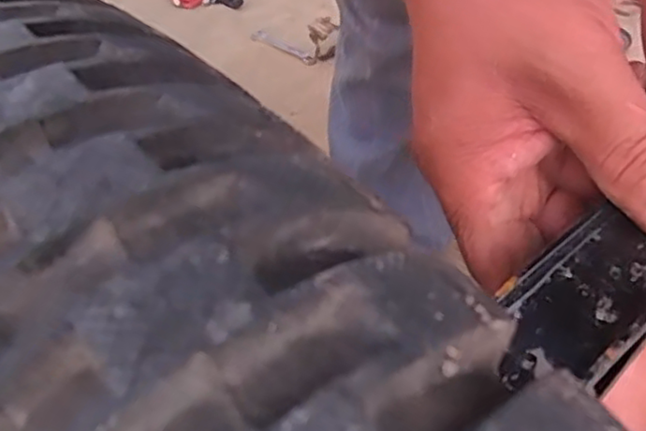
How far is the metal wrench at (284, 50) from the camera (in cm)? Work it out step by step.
Edge pixels: (253, 32), (316, 61)
Physical size across the line of sight ~ 13.2 cm
Apparent size = sqrt((316 - 253)**2 + (61 - 32)**2) = 69 px
Focal length ~ 660 px
Depth = focal length * physical size / apparent size = 660 * 13.2 / 69 = 126.3 cm
